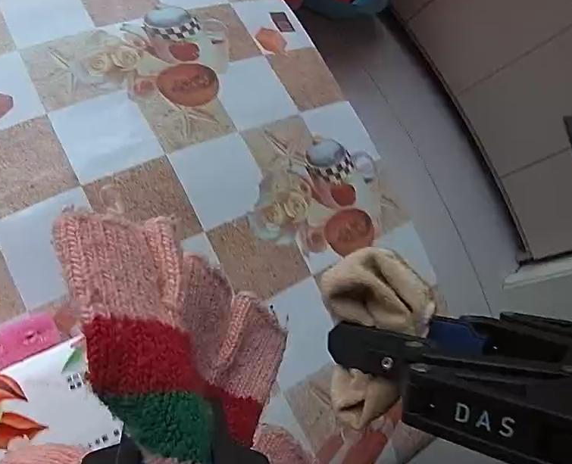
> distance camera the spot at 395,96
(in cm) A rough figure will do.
134 centimeters
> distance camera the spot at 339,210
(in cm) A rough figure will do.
39 centimeters
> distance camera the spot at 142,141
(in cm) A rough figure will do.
32 centimeters
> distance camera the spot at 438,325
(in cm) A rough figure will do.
21 centimeters
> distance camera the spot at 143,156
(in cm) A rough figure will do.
31 centimeters
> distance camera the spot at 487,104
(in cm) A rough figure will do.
133 centimeters
